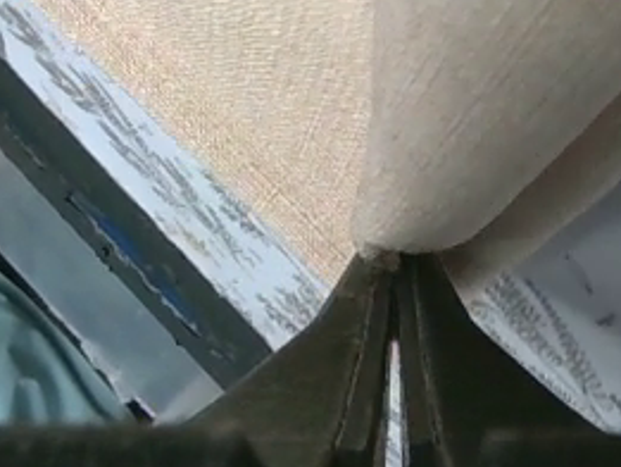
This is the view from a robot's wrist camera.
Looking at the surface at x=339, y=396 and the surface at x=300, y=98, the one further back is the surface at x=300, y=98.
The camera sees the surface at x=427, y=77 at a depth of 9.7 centimeters.
In this image, the depth of the surface at x=324, y=158 is roughly 15.1 centimeters.
The z-distance from the camera to the surface at x=284, y=101 is 14.7 centimeters.
The camera is separated from the surface at x=465, y=351 by 9.8 centimeters.
The surface at x=34, y=310 sits 106.3 centimeters from the camera.
The segment joining the surface at x=284, y=101 and the surface at x=34, y=310 has a length of 96.8 centimeters.
